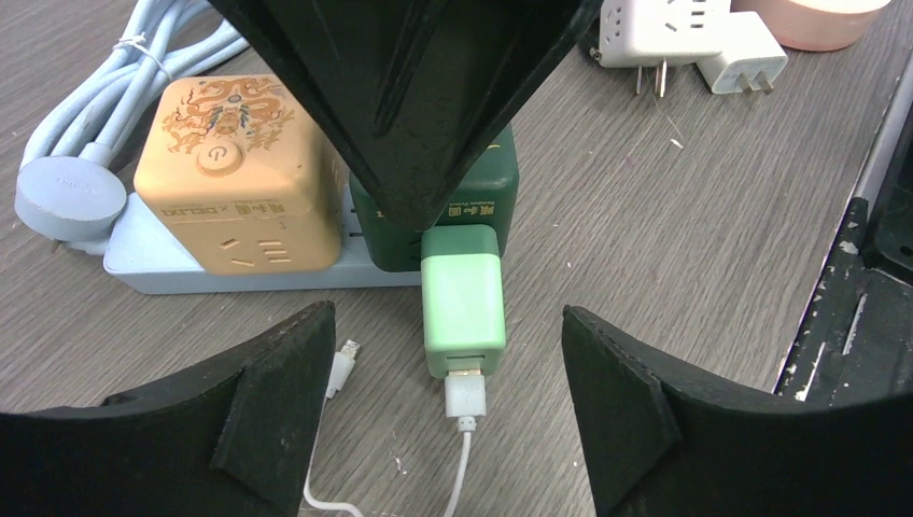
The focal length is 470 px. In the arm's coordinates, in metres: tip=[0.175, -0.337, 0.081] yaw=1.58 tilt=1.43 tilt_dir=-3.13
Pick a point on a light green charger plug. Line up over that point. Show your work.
Light green charger plug: at (461, 259)
Spot straight below the gripper: (448, 317)
Offset right in the picture ≈ 0.004 m
Offset up in the picture ≈ 0.018 m
Picture right, in the arm's axes = (cos(yaw), sin(yaw)) = (cos(1.58), sin(1.58)) = (-0.009, 1.000)
Picture up, in the arm's axes = (-sin(yaw), cos(yaw)) = (-1.000, -0.009)
Move = offset right * picture right + offset up * picture up = 0.004 * (-0.009, 1.000) + 0.018 * (-1.000, -0.009) = (-0.018, 0.004) m
Goal = tip + move = (0.175, -0.337) + (-0.018, 0.004) = (0.157, -0.333) m
Distance to move = sqrt((-0.018)^2 + 0.004^2) = 0.018 m
Lined up before moving (within 0.02 m)? 0.018 < 0.02, so yes
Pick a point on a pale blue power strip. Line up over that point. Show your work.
Pale blue power strip: at (150, 263)
Spot straight below the gripper: (448, 317)
Offset right in the picture ≈ -0.127 m
Offset up in the picture ≈ 0.038 m
Picture right, in the arm's axes = (cos(yaw), sin(yaw)) = (cos(1.58), sin(1.58)) = (-0.009, 1.000)
Picture up, in the arm's axes = (-sin(yaw), cos(yaw)) = (-1.000, -0.009)
Move = offset right * picture right + offset up * picture up = -0.127 * (-0.009, 1.000) + 0.038 * (-1.000, -0.009) = (-0.037, -0.127) m
Goal = tip + move = (0.175, -0.337) + (-0.037, -0.127) = (0.138, -0.464) m
Distance to move = sqrt((-0.037)^2 + (-0.127)^2) = 0.132 m
Lined up before moving (within 0.02 m)? 0.132 >= 0.02, so no
